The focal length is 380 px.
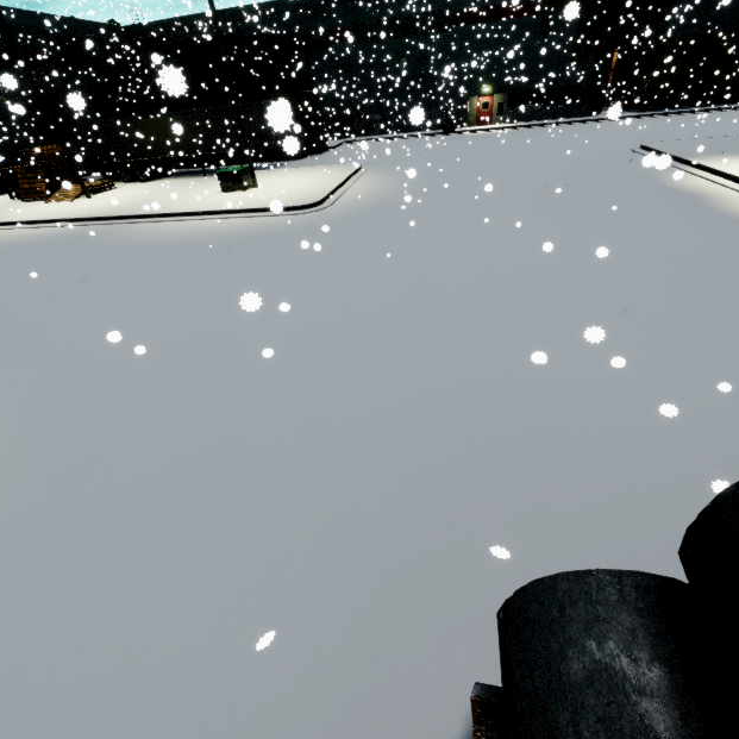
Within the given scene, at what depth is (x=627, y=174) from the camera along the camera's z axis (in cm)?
1622

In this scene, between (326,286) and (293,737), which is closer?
(293,737)

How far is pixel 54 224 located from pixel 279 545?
22.1 m

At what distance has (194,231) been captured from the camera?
49.6ft

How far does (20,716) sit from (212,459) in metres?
2.68

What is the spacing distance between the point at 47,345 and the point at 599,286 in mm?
12016

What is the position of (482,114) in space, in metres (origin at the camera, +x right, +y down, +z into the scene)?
(10.69, -24.10, 35.98)

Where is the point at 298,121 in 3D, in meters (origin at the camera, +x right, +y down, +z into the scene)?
(-5.65, -19.59, 30.12)

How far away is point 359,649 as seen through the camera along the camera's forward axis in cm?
322

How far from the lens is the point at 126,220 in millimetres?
17506

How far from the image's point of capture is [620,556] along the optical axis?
11.9 ft

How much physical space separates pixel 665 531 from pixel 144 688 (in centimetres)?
494

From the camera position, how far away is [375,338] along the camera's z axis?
287 inches

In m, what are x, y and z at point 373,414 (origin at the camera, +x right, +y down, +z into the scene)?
(0.05, 0.66, 5.54)

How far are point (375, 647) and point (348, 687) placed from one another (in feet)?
1.11

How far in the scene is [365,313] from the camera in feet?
26.7

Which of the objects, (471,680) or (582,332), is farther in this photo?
(582,332)

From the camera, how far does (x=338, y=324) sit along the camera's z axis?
786 centimetres

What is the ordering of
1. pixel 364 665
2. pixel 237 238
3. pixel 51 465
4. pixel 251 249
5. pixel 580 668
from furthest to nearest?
pixel 237 238 > pixel 251 249 > pixel 51 465 > pixel 364 665 > pixel 580 668

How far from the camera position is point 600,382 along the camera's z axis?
567cm

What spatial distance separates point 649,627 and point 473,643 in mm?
2505

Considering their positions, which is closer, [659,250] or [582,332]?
[582,332]

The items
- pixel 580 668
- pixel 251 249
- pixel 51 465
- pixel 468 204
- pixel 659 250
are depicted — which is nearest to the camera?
pixel 580 668
